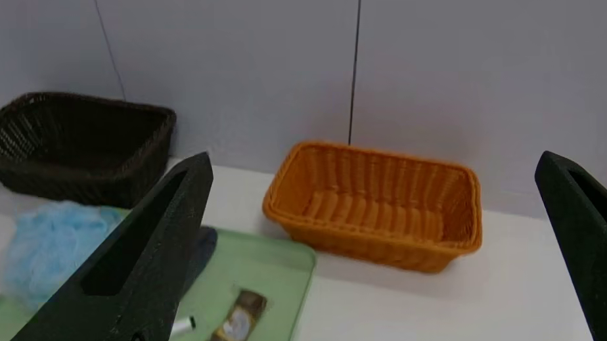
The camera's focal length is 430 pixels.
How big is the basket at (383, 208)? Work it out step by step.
True size ~ 29.5 cm
Opposite edges: (269, 188), (481, 225)
Apparent size = sqrt((481 - 269)**2 + (225 - 188)**2) = 215 px
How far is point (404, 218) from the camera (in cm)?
68.8
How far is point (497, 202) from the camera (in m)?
0.705
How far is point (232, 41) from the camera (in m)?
0.625
